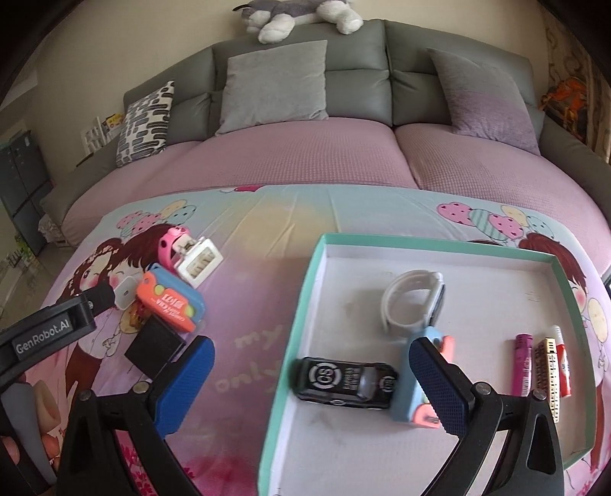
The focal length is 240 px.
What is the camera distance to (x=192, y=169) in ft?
1.697

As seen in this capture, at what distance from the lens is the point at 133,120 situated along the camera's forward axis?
28.05 inches

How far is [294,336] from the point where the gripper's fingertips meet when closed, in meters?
0.037

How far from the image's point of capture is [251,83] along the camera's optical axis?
61.3 centimetres

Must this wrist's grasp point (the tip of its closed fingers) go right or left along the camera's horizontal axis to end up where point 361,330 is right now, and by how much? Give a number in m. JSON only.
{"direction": "right", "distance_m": 0.041}

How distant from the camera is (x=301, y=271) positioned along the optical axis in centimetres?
23.8

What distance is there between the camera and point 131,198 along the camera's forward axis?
0.537 m

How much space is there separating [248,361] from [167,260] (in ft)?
0.456

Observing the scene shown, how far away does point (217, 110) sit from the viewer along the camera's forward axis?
0.808 metres

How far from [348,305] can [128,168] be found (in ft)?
3.655

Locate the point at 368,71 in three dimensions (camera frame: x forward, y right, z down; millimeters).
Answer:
(645, 226, -764)

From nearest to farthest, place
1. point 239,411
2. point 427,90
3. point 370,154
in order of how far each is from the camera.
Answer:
point 239,411 → point 370,154 → point 427,90

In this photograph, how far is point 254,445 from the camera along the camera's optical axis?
0.440 ft

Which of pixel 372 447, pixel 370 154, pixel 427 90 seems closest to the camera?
pixel 372 447

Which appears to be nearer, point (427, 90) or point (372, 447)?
point (372, 447)

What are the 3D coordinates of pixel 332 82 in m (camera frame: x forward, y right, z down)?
(0.654, 0.084, -0.680)

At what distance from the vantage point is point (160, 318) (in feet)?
0.611

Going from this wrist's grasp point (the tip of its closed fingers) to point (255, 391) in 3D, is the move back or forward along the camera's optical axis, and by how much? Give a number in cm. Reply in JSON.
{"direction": "forward", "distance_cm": 3.5}

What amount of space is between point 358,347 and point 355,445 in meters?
0.078

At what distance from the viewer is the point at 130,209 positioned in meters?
0.415

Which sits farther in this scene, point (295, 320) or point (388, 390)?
point (295, 320)

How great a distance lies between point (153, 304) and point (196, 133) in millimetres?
1026

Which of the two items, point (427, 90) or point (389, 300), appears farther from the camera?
point (427, 90)

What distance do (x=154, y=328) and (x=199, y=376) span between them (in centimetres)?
11.9

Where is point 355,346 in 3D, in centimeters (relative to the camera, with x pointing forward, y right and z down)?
(17.6, 3.6, 6.0)

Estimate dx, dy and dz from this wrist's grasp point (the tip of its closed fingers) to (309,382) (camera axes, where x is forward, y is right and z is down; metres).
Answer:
(0.008, -0.001, 0.035)

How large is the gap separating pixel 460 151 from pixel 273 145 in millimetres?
460
